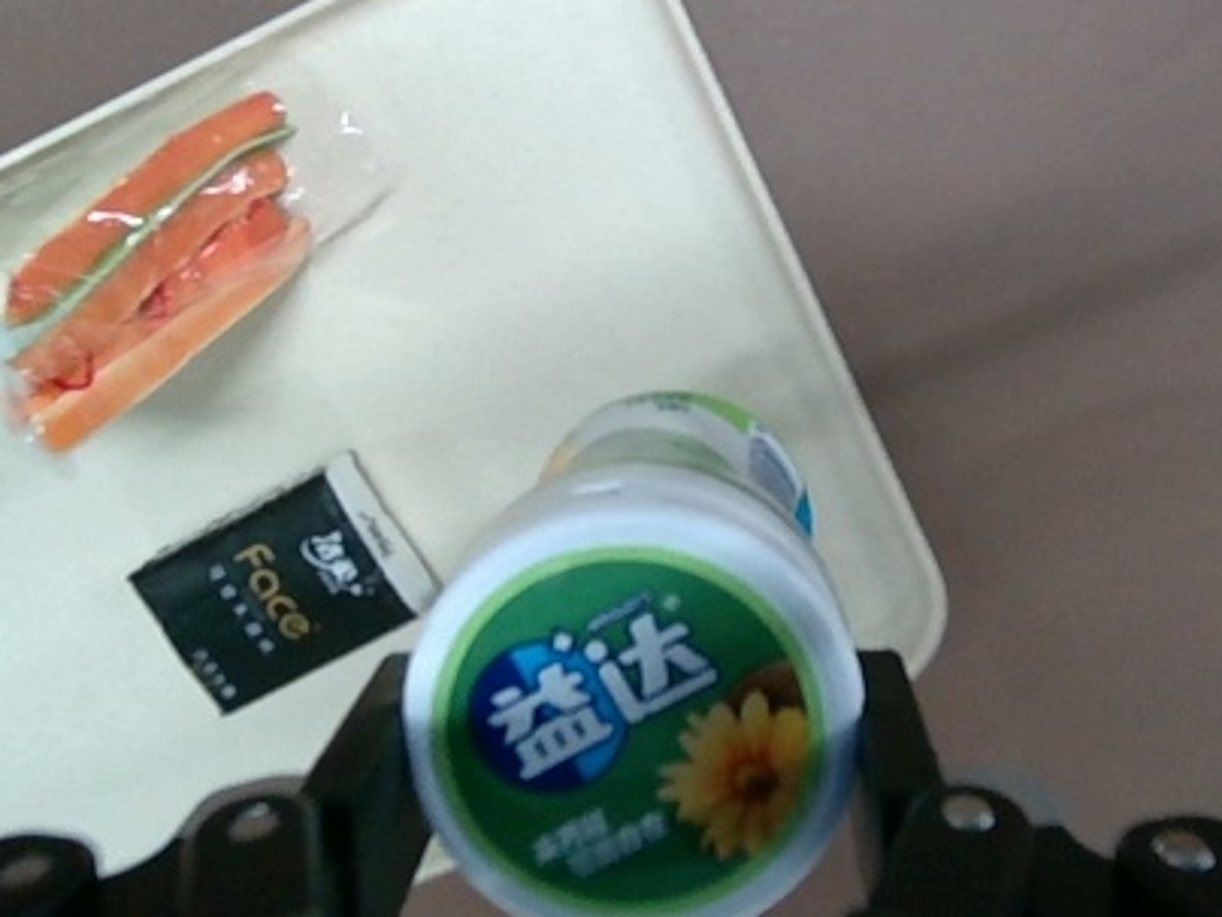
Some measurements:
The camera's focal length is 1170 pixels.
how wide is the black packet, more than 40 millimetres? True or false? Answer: true
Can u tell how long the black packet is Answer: approximately 74 millimetres
